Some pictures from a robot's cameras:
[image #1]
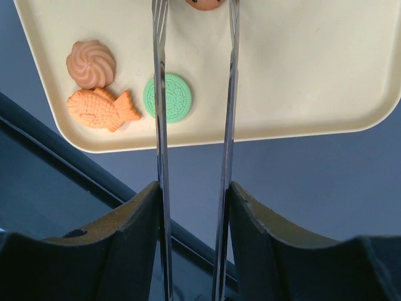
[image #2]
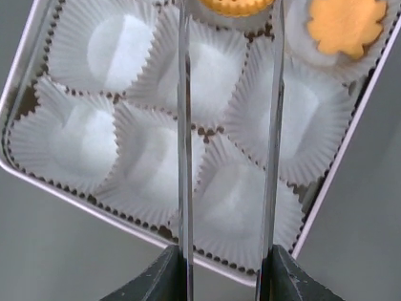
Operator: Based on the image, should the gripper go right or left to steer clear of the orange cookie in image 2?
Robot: Left.
